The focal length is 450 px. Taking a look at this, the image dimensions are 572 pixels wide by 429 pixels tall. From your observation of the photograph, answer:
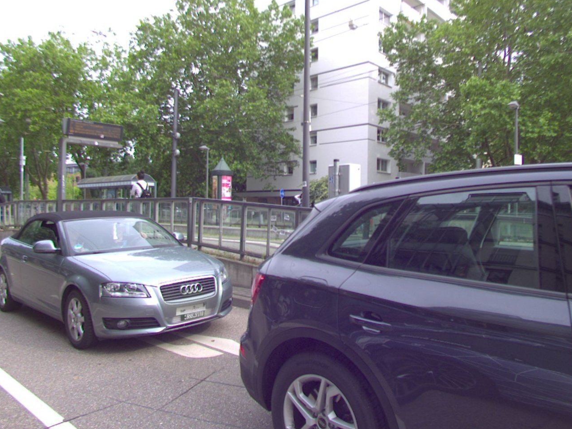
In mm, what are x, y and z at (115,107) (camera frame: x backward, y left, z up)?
(-36829, 13865, 8493)

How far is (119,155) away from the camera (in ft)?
127

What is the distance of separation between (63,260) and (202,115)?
1347 inches

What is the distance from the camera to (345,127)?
136 ft

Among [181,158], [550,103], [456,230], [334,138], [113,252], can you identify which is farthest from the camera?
[181,158]

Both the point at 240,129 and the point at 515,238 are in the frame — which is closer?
the point at 515,238

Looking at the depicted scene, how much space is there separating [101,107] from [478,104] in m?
35.8

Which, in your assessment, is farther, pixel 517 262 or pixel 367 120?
pixel 367 120

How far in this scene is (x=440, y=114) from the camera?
3626 cm

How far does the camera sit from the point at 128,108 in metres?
36.8

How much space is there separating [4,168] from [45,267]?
7453 cm

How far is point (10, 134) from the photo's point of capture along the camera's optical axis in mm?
51437

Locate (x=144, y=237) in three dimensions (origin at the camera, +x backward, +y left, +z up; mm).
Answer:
(-6142, 1919, -300)

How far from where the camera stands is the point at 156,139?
39.4 meters

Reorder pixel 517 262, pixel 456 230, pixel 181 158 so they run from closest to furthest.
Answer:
pixel 456 230 → pixel 517 262 → pixel 181 158

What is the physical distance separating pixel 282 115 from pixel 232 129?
4651mm

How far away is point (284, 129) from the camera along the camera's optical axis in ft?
154

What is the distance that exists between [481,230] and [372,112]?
4040cm

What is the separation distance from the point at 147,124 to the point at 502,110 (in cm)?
2695

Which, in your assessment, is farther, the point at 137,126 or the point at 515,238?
the point at 137,126

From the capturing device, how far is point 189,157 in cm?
4723

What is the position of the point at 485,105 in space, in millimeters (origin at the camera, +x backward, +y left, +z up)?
(-24941, -11419, 6059)

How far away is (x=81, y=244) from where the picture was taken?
628 centimetres
